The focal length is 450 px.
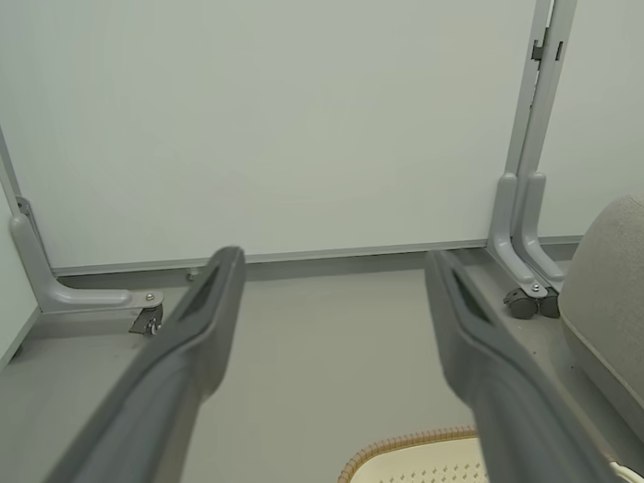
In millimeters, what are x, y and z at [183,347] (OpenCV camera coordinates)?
(-24, 18, 78)

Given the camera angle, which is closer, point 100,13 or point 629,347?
point 629,347

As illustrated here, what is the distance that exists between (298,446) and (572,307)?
0.465 m

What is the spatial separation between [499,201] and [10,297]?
93.1cm

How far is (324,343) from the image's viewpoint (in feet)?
2.742

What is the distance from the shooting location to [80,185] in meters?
0.832

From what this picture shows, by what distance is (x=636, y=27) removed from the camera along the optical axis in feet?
2.731

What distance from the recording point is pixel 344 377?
767 millimetres

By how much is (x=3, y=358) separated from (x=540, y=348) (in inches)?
35.22

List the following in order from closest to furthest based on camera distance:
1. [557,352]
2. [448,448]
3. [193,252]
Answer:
[448,448]
[557,352]
[193,252]

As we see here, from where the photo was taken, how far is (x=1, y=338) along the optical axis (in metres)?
0.680

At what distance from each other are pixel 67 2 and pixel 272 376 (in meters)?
0.684

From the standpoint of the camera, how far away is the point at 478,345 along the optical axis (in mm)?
77

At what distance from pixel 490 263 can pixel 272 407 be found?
61.4cm

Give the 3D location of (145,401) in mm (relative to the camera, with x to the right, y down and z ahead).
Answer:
(-26, 24, 67)

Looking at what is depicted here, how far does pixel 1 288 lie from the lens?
0.686m

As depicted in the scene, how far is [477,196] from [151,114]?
0.667 meters

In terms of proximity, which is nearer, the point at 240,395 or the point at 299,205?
the point at 240,395

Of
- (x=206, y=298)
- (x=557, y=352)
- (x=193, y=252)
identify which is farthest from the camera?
(x=193, y=252)

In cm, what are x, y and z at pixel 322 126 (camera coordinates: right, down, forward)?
(0.5, -21.7, 84.7)

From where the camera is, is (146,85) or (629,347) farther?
(146,85)

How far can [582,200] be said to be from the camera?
1002mm

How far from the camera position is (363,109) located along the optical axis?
84.2 cm
